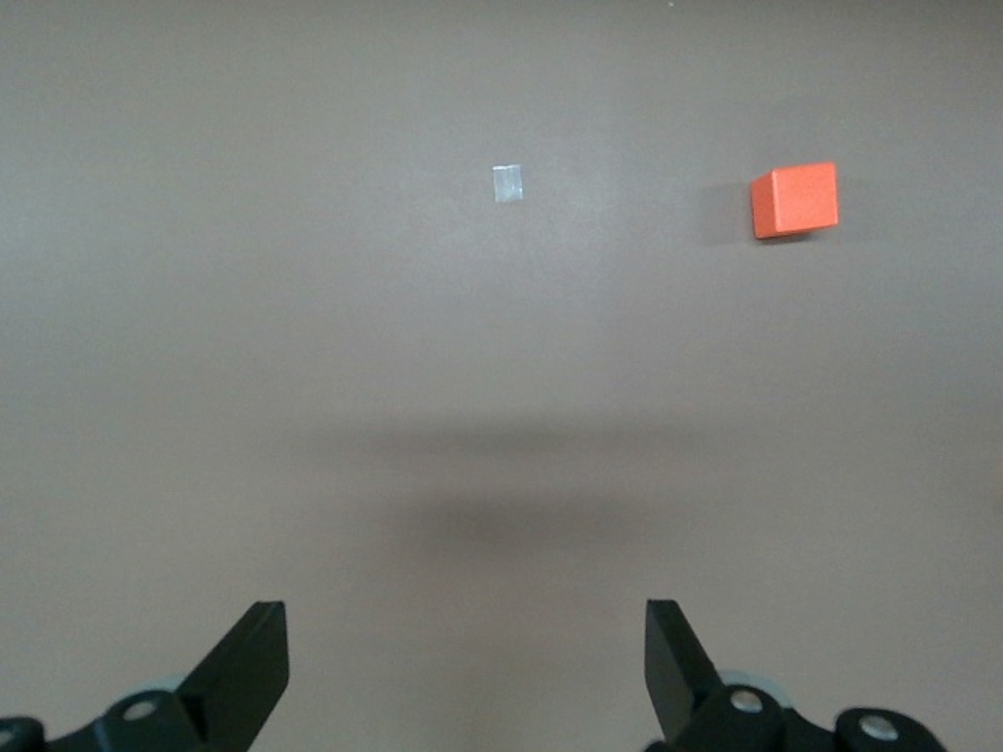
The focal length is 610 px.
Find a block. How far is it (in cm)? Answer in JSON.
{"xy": [795, 199], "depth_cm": 48.0}
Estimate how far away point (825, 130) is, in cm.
51.2
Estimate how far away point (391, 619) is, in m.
0.587
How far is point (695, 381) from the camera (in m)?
0.545
